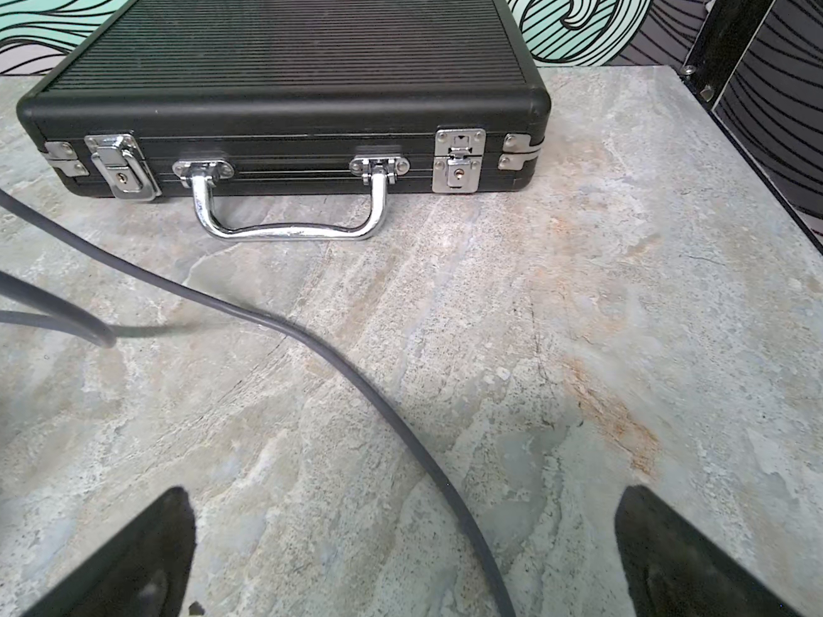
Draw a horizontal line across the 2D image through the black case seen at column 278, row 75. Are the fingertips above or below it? below
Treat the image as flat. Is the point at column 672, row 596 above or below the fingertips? below
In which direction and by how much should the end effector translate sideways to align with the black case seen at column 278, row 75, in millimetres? left by 73 mm
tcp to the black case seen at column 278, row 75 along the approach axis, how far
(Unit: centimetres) 21.3 cm
